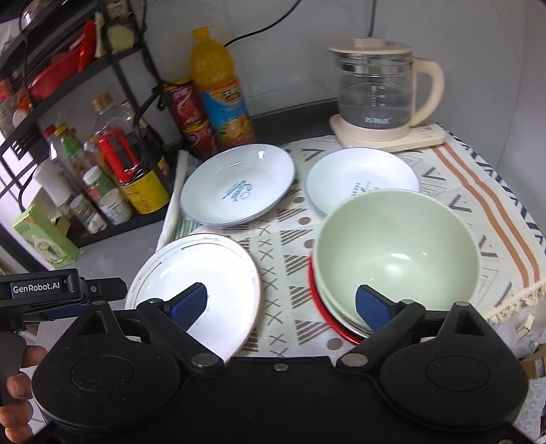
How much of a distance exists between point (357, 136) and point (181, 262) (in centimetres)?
37.1

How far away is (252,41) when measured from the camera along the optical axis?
0.417m

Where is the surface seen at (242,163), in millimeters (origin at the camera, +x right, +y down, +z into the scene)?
(-72, -119, 471)

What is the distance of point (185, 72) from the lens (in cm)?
43.4

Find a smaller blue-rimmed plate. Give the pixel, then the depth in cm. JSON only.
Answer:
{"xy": [357, 175], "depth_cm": 40.2}

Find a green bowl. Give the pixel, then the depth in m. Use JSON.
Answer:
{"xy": [396, 246], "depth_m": 0.260}

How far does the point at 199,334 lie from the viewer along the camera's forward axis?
0.281m

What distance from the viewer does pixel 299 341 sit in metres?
0.261

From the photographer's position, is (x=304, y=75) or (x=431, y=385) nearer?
(x=431, y=385)

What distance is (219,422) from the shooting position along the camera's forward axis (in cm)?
3.7

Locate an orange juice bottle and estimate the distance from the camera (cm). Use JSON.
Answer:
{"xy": [217, 88], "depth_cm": 40.1}

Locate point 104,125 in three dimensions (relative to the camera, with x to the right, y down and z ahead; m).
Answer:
(-0.283, -0.162, 0.313)

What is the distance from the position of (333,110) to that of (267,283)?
0.425 metres

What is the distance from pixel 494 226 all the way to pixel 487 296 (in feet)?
0.397

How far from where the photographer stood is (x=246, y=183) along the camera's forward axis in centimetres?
45.1

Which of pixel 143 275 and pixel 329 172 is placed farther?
pixel 329 172

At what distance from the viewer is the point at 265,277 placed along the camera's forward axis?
0.322 m

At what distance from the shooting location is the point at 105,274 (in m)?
0.394

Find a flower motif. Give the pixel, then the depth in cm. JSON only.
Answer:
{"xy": [244, 186], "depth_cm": 44.6}

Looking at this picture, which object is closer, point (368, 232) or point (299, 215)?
point (368, 232)

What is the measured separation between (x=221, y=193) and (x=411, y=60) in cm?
41.3
